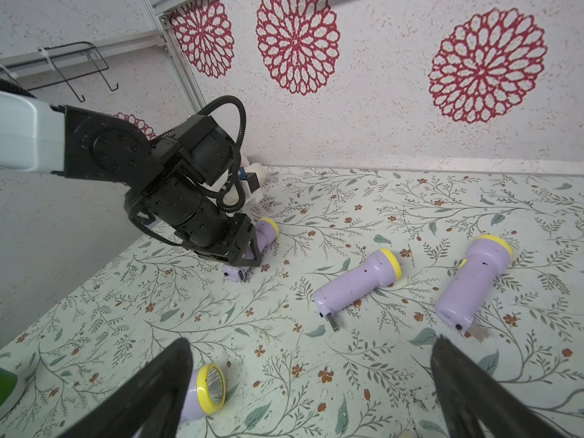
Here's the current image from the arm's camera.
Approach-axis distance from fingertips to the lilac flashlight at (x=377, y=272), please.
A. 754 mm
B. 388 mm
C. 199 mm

C.

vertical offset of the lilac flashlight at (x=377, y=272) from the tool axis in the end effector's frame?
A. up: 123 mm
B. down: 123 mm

B.

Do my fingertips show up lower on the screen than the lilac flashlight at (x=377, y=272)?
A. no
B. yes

B.

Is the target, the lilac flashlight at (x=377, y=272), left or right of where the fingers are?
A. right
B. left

A.

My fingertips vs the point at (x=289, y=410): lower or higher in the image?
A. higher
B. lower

A.

